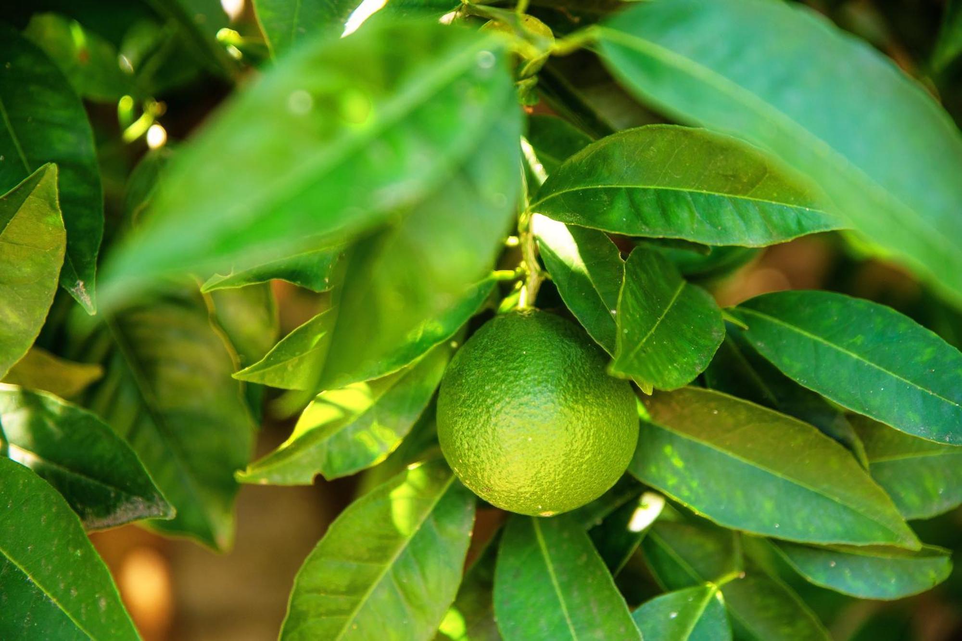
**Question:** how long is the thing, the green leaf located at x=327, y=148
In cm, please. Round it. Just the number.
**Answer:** 8

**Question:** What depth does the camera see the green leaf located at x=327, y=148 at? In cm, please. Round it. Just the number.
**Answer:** 21

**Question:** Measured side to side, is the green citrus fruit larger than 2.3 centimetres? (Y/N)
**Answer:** Y

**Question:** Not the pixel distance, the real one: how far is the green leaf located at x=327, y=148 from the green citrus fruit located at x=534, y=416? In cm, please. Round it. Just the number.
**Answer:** 12

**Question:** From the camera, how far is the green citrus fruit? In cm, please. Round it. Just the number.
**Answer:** 31

